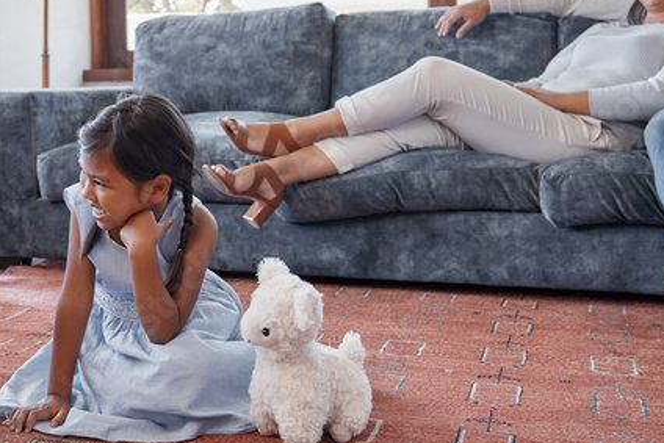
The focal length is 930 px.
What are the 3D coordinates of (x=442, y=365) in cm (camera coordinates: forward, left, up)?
(182, -20, -27)

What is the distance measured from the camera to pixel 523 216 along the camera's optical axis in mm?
2412

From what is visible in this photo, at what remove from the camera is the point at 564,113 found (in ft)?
8.06

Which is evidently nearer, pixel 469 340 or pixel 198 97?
pixel 469 340

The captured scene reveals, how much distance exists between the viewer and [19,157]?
2643 millimetres

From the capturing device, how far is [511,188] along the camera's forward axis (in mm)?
2393

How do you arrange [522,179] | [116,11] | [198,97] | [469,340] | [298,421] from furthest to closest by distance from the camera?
[116,11] → [198,97] → [522,179] → [469,340] → [298,421]

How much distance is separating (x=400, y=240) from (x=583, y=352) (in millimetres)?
661

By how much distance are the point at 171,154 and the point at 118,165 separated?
0.08m

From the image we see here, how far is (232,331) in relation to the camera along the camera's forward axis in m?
1.62

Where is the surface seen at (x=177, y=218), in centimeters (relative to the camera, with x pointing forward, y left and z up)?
(146, 25, 1)

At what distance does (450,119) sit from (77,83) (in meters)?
2.69

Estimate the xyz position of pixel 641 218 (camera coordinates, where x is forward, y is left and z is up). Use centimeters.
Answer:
(230, -71, 1)

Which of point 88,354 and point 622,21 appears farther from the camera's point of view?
point 622,21

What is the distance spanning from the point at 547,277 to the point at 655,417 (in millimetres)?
851

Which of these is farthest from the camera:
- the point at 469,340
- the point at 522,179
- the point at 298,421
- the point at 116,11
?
the point at 116,11

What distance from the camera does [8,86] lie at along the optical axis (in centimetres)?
408

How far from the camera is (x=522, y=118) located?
7.92 ft

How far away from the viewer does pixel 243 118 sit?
281 centimetres

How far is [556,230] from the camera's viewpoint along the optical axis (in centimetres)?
239

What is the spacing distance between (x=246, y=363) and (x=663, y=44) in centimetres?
161

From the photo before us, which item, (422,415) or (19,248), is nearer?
(422,415)

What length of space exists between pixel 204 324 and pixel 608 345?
0.88 meters
